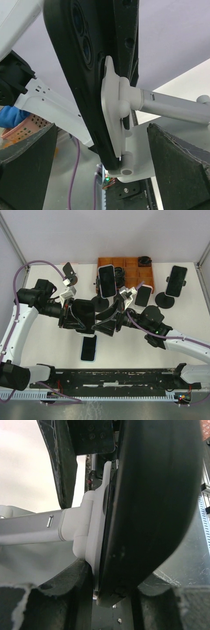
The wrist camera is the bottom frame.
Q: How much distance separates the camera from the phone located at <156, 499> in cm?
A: 4.4 cm
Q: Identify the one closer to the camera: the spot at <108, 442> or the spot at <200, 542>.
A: the spot at <108, 442>
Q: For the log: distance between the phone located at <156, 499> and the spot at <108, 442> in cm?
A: 15.9 cm
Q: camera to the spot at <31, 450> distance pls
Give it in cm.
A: 49.4 cm
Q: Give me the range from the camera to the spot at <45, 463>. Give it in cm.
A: 49.8 cm
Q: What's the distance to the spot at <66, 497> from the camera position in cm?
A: 14.3 cm
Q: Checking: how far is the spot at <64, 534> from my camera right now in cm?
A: 11.2 cm
